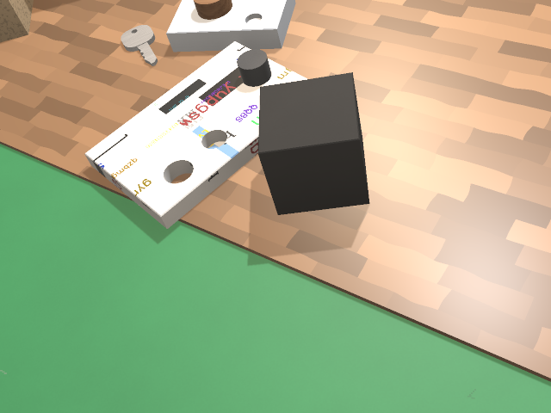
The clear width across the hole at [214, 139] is 1.4 cm.
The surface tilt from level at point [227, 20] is 1°.
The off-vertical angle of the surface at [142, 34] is 90°.
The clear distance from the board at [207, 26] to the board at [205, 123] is 0.4 cm.
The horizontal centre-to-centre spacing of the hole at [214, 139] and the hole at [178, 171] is 2.6 cm.
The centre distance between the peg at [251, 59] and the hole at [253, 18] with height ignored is 4.8 cm.
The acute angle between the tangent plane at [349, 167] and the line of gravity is 0°.
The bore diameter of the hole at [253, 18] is 1.0 cm.
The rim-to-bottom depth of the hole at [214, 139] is 0.9 cm.
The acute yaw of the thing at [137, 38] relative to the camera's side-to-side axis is 65°.
